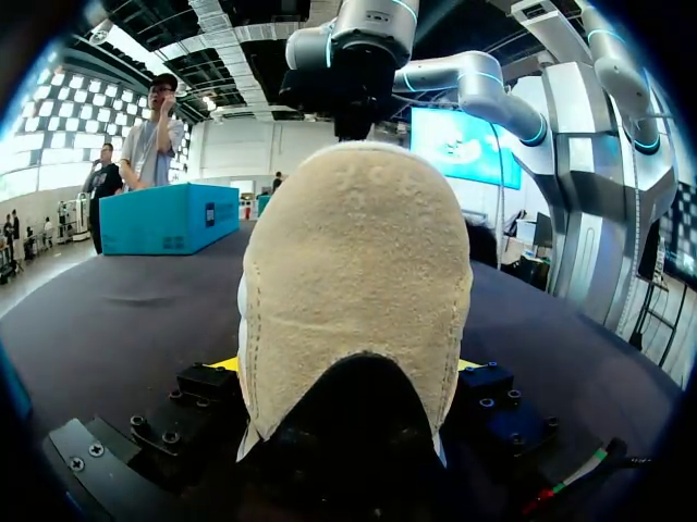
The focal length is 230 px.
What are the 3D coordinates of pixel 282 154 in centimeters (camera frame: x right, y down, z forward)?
(-187.8, -327.4, 603.1)

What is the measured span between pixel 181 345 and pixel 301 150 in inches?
276.43

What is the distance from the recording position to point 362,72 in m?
0.161

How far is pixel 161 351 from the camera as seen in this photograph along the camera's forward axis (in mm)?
124

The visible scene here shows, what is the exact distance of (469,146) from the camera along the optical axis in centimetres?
154.1

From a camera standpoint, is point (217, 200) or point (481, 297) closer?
point (481, 297)

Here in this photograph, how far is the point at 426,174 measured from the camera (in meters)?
0.061

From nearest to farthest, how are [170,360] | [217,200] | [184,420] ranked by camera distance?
[184,420]
[170,360]
[217,200]

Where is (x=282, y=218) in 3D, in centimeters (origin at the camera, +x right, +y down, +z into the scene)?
(-1.8, -1.3, 6.1)

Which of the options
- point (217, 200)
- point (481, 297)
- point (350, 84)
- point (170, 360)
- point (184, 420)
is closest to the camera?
point (184, 420)

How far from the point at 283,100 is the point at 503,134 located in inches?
83.80

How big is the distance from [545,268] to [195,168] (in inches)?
322.47

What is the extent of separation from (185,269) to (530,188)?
3.345 metres

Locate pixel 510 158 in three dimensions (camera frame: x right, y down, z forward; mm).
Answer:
(1381, -914, 1423)

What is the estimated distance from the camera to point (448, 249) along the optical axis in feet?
0.200

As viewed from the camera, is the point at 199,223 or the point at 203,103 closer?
the point at 199,223

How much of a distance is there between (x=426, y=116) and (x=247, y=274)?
218.0 centimetres

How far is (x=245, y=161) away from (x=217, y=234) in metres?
6.648

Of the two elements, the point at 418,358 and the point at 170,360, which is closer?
the point at 418,358

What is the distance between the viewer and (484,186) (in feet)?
9.135

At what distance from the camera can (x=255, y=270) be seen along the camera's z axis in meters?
0.061

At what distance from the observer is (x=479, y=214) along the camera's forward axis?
113.84 inches

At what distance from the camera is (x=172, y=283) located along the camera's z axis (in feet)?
0.802
